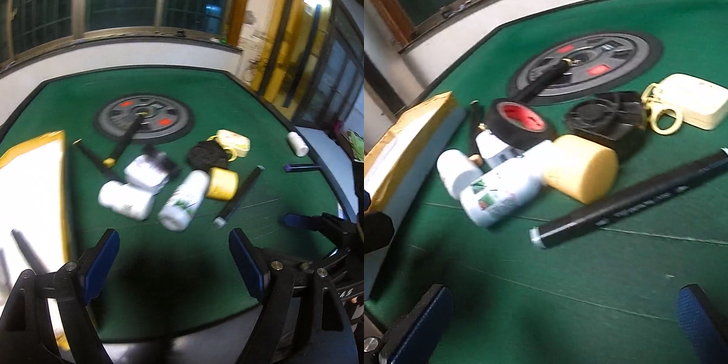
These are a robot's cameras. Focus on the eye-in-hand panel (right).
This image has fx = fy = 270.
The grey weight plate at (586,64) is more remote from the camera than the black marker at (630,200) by 17.0 centimetres.
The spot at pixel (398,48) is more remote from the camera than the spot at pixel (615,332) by 154.1 centimetres.
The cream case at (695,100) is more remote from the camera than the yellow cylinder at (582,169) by 2.5 centimetres.
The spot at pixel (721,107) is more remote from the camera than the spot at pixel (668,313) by 5.5 centimetres.
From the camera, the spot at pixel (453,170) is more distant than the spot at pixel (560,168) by 5.3 centimetres.
